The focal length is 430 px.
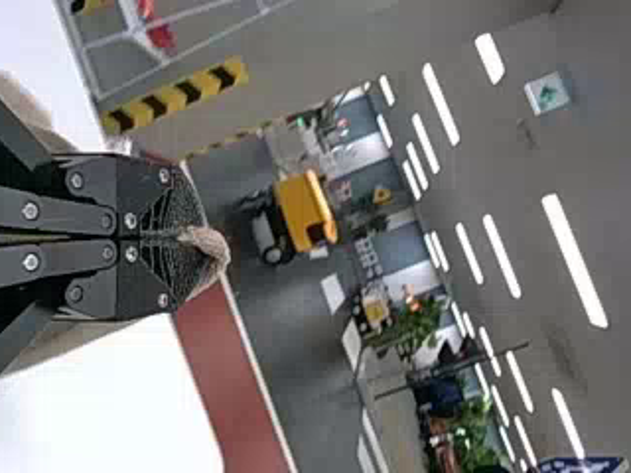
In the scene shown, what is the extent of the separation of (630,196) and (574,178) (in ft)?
2.119

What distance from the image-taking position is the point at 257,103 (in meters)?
2.523

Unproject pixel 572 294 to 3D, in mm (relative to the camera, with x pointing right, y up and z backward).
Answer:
(2575, -584, -4078)

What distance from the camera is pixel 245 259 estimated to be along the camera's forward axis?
375.1 centimetres

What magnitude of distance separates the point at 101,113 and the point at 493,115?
3696 millimetres

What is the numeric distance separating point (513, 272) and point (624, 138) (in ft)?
12.222

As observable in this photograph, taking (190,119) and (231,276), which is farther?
(231,276)

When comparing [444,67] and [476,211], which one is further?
[476,211]

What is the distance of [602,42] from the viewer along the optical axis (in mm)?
2281

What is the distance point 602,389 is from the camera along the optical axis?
420.2 cm

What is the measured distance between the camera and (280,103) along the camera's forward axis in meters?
2.624

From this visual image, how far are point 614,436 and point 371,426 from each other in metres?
3.111

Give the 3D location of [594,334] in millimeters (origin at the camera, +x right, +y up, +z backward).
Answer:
(2677, -939, -3888)

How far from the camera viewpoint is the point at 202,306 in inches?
103.16

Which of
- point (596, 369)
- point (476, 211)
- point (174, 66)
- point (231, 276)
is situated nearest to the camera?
point (174, 66)

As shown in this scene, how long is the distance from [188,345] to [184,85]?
52.35 inches

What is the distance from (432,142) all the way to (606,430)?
535.6cm

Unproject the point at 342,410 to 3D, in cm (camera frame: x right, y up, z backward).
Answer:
(31.9, -205.9, -503.8)

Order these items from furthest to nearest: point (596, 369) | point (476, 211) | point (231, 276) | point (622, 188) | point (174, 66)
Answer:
point (476, 211) → point (596, 369) → point (231, 276) → point (622, 188) → point (174, 66)

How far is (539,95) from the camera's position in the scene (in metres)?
2.747

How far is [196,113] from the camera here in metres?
2.389

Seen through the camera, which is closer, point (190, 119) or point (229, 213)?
point (190, 119)

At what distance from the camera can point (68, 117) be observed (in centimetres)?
60.2
